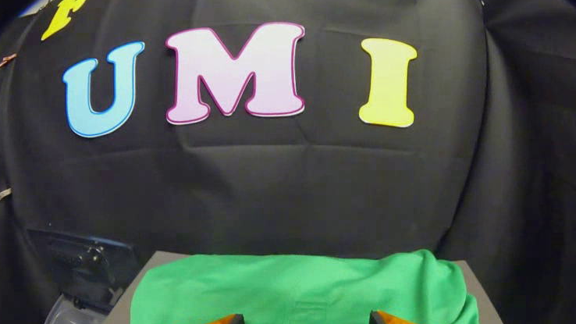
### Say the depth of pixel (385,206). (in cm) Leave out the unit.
70.2

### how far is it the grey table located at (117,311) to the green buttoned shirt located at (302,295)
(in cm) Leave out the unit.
19.4

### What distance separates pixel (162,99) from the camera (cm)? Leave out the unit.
62.0

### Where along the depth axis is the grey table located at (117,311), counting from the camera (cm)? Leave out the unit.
17.0

